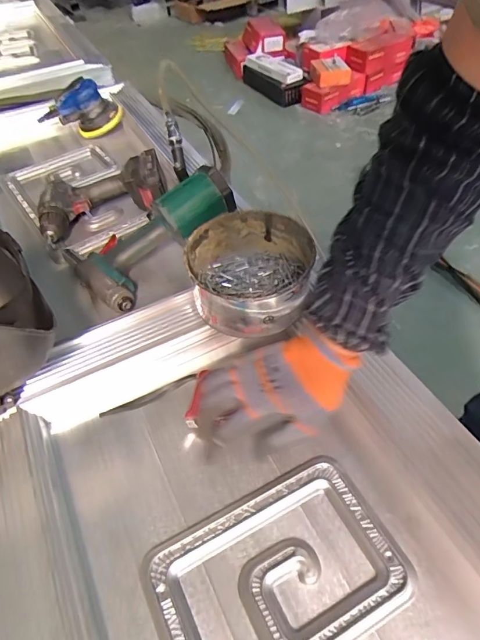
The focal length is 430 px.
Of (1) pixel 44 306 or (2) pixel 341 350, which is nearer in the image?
(2) pixel 341 350

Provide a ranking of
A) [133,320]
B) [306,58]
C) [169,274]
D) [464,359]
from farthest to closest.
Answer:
1. [306,58]
2. [464,359]
3. [169,274]
4. [133,320]

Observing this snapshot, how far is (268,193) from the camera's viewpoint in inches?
74.93

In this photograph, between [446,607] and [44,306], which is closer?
[446,607]

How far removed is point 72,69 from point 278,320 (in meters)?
1.097

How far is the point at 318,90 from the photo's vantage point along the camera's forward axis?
2.187m

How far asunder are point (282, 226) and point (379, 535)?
0.391m

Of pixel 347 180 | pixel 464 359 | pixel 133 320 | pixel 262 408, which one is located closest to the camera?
pixel 262 408

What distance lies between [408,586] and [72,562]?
0.312m

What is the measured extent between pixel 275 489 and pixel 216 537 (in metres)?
0.076

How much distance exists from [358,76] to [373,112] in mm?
198

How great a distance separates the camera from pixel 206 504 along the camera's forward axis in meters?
0.458

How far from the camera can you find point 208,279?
0.608 meters

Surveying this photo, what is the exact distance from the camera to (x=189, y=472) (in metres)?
0.486

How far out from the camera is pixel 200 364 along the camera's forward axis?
599mm

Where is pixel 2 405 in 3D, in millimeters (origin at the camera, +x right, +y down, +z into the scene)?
(-275, 99, 502)

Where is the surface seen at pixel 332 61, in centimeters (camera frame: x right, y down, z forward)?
(46.6, -130.8, 219.8)

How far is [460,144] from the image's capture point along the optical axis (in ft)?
1.091

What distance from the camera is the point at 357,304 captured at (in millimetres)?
396

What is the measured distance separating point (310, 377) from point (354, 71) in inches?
90.08

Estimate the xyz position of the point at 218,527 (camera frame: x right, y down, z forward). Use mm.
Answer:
(-21, 209, 438)

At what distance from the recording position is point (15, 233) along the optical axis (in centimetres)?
76.3

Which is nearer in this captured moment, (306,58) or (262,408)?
(262,408)
